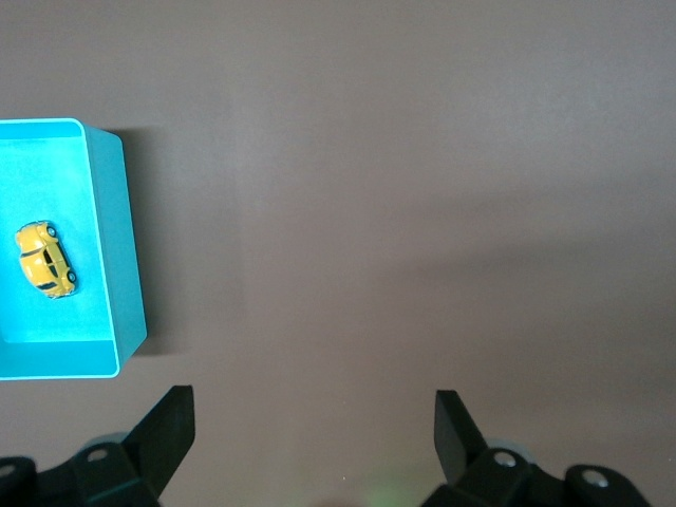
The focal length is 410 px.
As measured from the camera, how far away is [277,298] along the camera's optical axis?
0.609m

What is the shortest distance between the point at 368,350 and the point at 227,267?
24.5cm

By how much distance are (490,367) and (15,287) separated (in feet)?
2.400

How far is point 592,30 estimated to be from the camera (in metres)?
0.540

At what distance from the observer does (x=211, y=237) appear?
0.591m

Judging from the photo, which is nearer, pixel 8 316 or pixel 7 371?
pixel 7 371

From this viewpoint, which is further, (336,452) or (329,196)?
(336,452)

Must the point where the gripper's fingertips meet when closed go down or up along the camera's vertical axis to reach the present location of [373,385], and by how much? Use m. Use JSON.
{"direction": "down", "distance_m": 0.136}

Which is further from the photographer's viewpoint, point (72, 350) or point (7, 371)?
point (72, 350)

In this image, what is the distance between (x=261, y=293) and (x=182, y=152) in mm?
227

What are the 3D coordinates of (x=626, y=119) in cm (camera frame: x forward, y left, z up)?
(56.3, -39.6, 19.2)

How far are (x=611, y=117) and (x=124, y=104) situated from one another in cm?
67.0

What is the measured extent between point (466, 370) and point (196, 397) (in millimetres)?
424

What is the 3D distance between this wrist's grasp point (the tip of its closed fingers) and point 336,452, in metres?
0.559

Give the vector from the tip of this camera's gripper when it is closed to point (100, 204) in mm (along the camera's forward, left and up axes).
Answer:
(332, 283, 128)

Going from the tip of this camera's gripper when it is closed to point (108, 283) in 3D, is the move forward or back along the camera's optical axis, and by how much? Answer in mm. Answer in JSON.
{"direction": "forward", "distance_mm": 341}

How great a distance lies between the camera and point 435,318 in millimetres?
617

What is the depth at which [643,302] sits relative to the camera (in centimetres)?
61.4

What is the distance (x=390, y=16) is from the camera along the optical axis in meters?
0.535

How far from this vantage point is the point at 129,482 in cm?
8.9

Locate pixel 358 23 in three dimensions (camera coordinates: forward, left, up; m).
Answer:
(0.536, -0.023, 0.309)

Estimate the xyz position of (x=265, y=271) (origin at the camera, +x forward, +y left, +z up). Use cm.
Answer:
(60.2, 11.1, -2.0)

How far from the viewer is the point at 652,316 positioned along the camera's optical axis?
0.619 metres

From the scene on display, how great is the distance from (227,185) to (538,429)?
615 millimetres

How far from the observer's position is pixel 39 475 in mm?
103
